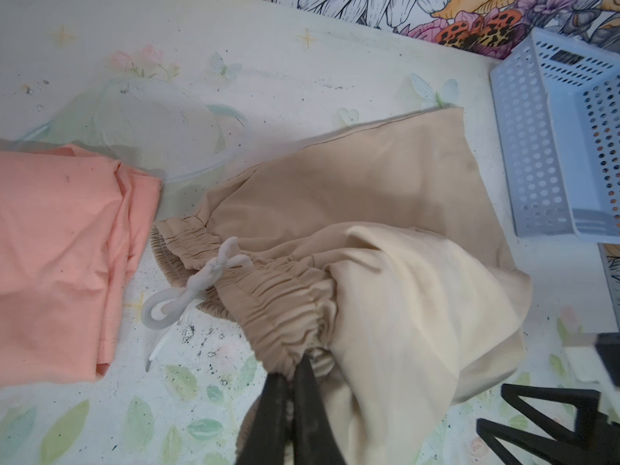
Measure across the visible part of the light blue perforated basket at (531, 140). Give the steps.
Actual span ≈ 34.3 cm
Opposite edges: (562, 35), (597, 242)
Apparent span = √((597 − 562)² + (242 − 35)²) = 210 px
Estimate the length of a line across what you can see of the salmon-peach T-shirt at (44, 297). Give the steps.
Actual span ≈ 20.4 cm
Opposite edges: (44, 151), (44, 381)
Apparent span = 381 − 151 = 230 px
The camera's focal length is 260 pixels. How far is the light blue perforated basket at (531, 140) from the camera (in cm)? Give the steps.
Distance from the camera = focal length × actual span / apparent span = 260 × 34.3 / 210 = 42.5 cm
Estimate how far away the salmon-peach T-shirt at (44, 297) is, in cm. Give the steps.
Distance from the camera = focal length × actual span / apparent span = 260 × 20.4 / 230 = 23.1 cm
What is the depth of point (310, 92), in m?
0.400
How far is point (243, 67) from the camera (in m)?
0.378
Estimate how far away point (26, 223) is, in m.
0.254
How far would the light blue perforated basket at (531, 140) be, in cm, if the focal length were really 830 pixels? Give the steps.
Distance from the camera = focal length × actual span / apparent span = 830 × 34.3 / 210 = 135.6 cm
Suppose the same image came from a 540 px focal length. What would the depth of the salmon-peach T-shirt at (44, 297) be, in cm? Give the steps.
Distance from the camera = focal length × actual span / apparent span = 540 × 20.4 / 230 = 47.9 cm
